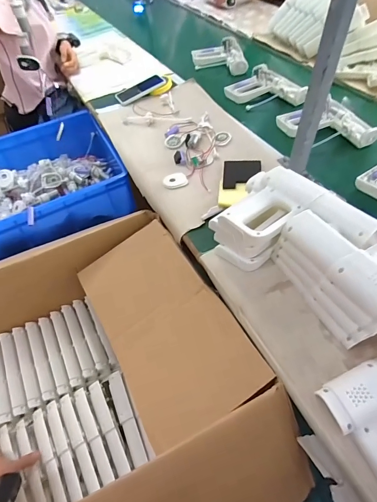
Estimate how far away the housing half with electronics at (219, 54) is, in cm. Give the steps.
Edges: (192, 59), (246, 60)
True size ≈ 20.5 cm
Size in pixels = √((246 − 192)² + (60 − 59)²) = 54 px
Focal length ≈ 310 px
Distance from the camera = focal length × true size / size in pixels = 310 × 20.5 / 54 = 117.7 cm
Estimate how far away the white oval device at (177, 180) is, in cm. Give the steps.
Edges: (163, 184), (187, 177)
True size ≈ 6.0 cm
Size in pixels = √((187 − 163)² + (184 − 177)²) = 25 px
Distance from the camera = focal length × true size / size in pixels = 310 × 6.0 / 25 = 74.4 cm
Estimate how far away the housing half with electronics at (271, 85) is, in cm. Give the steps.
Edges: (223, 88), (307, 91)
True size ≈ 26.6 cm
Size in pixels = √((307 − 223)² + (91 − 88)²) = 84 px
Distance from the camera = focal length × true size / size in pixels = 310 × 26.6 / 84 = 98.2 cm
